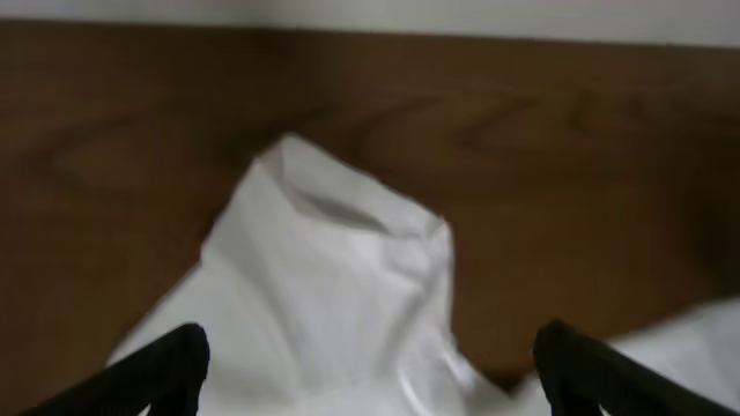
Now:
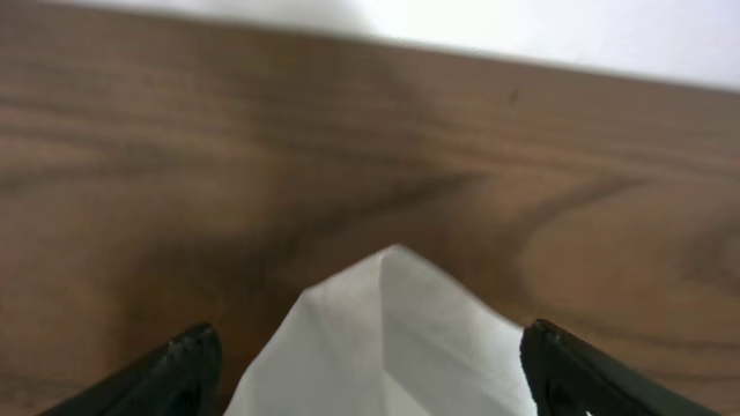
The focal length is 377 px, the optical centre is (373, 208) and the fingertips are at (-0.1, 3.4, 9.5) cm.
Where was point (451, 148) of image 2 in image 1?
[330, 90]
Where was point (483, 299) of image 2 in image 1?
[343, 161]
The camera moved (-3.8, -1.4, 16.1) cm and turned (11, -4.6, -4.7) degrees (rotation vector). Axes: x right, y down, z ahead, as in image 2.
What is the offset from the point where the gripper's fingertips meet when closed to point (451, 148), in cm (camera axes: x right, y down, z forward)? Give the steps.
In image 1: (330, 90)
Lens distortion: small
Corrected for the turn = (330, 90) rotated by (-11, 4.6, 4.7) degrees = (368, 164)
Disparity in x = 368 − 451 = -83 px
Pixels from centre = 368 − 373 = -5 px
Depth = (focal length × move right − pixels from centre × move ahead) / disparity = (377 × (-3.8) − (-5) × 16.1) / (-83) = (-1432.6 − (-80.5)) / (-83) = -1352.1 / (-83) = 16.3 cm
Right of the camera = (x − centre x) × depth / focal length = (451 − 373) × 16.3 / 377 = 3.4 cm
Down from the camera = (y − centre y) × depth / focal length = (148 − 208) × 16.3 / 377 = -2.6 cm
Offset = (right, down, depth) − fingertips = (3.4, -2.6, 16.3) − (-0.1, 3.4, 9.5) = (3.5, -6.0, 6.8) cm
Is that point where the fingertips would close? no
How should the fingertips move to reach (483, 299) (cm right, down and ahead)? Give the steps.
In image 1: (343, 161)
Lens distortion: small
Corrected for the turn = (343, 161) rotated by (-11, 4.6, 4.7) degrees = (374, 233)
Disparity in x = 374 − 483 = -109 px
Pixels from centre = 374 − 373 = 1 px
Depth = (focal length × move right − pixels from centre × move ahead) / disparity = (377 × (-3.8) − 1 × 16.1) / (-109) = (-1432.6 − 16.1) / (-109) = -1448.7 / (-109) = 13.3 cm
Right of the camera = (x − centre x) × depth / focal length = (483 − 373) × 13.3 / 377 = 3.9 cm
Down from the camera = (y − centre y) × depth / focal length = (299 − 208) × 13.3 / 377 = 3.2 cm
Offset = (right, down, depth) − fingertips = (3.9, 3.2, 13.3) − (-0.1, 3.4, 9.5) = (4.0, -0.2, 3.8) cm
Is that point where the fingertips would close? no
